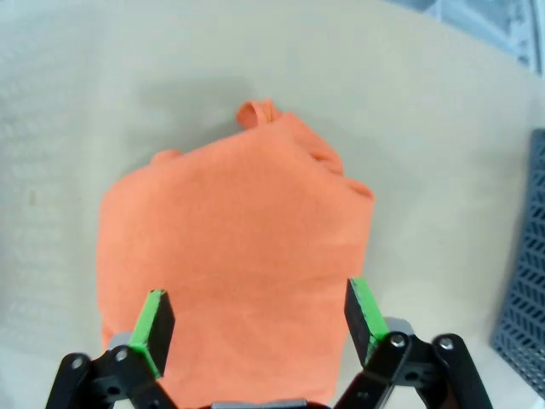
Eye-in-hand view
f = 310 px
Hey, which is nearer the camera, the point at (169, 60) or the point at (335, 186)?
the point at (335, 186)
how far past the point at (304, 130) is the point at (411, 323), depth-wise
87 mm
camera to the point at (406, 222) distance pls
243 mm
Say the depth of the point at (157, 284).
159 mm
